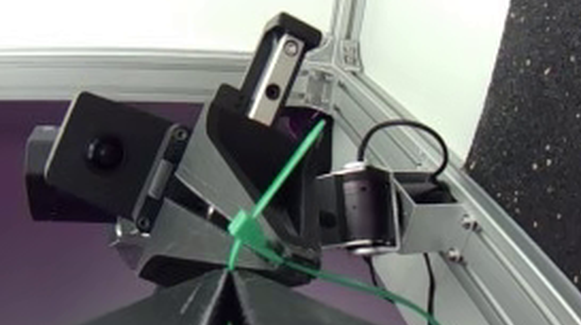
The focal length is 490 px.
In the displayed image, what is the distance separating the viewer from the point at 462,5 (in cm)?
49.5

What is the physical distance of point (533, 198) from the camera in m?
0.39

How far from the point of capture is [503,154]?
1.397ft

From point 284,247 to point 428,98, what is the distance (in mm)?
493

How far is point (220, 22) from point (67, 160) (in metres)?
0.59

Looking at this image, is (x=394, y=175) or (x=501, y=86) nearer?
(x=501, y=86)

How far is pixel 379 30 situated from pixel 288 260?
0.63 metres

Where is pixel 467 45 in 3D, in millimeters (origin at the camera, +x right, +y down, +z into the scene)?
(194, -125, 492)

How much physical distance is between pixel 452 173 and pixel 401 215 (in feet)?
0.26

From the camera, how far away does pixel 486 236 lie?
1.376ft

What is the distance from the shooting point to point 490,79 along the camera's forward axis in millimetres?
459

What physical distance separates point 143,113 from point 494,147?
35.3 centimetres

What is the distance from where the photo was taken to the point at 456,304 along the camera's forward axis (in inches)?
19.92

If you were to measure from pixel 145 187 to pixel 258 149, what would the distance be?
0.181ft

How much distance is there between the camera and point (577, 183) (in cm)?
33.6

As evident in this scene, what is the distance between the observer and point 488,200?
440mm

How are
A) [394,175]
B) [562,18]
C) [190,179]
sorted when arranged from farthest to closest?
[394,175]
[562,18]
[190,179]

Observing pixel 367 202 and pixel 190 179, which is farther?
pixel 367 202

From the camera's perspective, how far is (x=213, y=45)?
29.74 inches

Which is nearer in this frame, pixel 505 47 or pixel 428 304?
pixel 505 47

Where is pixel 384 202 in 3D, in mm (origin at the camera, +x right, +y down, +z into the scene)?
(89, 38, 450)

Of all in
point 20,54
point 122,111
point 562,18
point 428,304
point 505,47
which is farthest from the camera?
point 20,54

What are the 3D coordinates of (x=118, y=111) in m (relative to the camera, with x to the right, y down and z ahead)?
(-0.073, -0.022, 0.196)
